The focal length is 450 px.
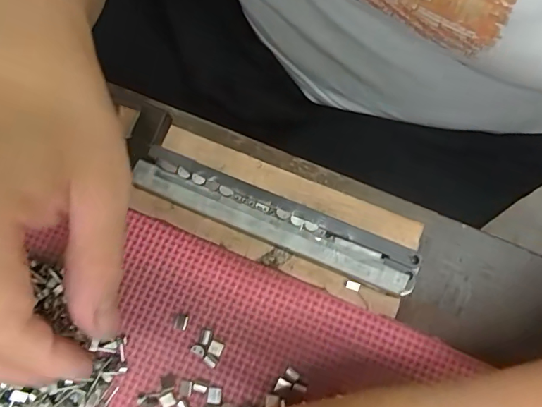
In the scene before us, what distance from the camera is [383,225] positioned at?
9.08 inches

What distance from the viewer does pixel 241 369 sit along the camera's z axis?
0.208 meters

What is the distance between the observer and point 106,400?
0.207 m

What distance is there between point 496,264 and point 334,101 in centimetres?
17.3

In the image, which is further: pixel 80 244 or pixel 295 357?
pixel 295 357

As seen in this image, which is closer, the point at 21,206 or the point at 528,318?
the point at 21,206

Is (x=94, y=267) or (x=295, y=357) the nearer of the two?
(x=94, y=267)

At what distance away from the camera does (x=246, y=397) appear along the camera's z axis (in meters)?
0.205

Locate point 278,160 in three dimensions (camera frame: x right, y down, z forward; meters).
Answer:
(0.004, -0.023, 0.243)

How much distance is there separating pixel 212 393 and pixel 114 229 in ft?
0.303

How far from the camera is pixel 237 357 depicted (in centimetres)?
20.9

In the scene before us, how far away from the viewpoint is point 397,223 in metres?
0.231

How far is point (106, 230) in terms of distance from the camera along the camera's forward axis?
0.525 ft

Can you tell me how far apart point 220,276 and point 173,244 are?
0.095ft

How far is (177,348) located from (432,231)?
138 millimetres

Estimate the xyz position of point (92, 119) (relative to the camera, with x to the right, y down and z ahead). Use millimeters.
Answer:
(-61, -29, 156)

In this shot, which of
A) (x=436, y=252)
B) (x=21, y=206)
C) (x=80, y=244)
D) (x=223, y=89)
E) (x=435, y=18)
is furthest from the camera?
(x=223, y=89)

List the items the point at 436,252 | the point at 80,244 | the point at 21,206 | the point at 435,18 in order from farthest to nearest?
the point at 436,252, the point at 435,18, the point at 80,244, the point at 21,206

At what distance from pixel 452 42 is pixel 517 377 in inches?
5.71

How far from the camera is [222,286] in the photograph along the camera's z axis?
21.6 centimetres

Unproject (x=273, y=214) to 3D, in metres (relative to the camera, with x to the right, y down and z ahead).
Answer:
(0.001, 0.005, 0.205)

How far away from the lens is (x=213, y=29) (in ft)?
1.146

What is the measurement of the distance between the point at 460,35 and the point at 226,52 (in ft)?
0.656
